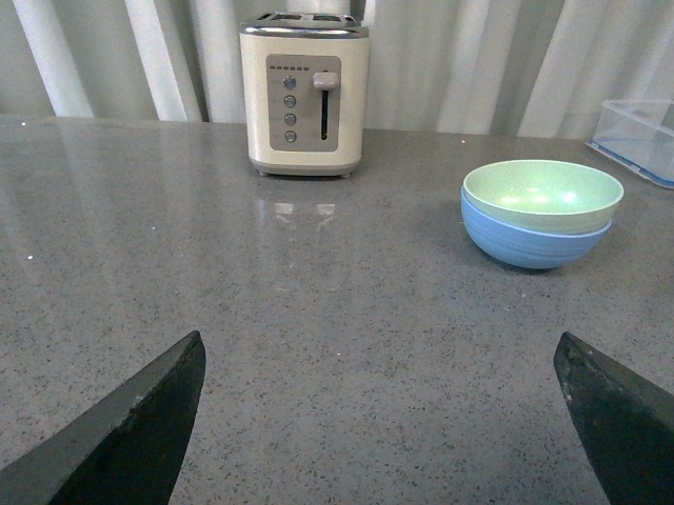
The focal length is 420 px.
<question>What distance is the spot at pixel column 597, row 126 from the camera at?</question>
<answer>745mm</answer>
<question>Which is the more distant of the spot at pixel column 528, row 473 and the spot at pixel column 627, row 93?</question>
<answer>The spot at pixel column 627, row 93</answer>
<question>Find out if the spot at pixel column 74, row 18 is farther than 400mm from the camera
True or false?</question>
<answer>True</answer>
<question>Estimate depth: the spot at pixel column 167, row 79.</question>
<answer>754mm</answer>
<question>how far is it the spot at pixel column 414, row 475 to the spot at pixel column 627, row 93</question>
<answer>826mm</answer>
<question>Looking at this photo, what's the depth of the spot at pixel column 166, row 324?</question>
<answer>331mm</answer>
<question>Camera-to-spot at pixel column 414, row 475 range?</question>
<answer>230mm</answer>
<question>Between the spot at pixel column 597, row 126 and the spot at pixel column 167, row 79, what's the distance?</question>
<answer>777mm</answer>
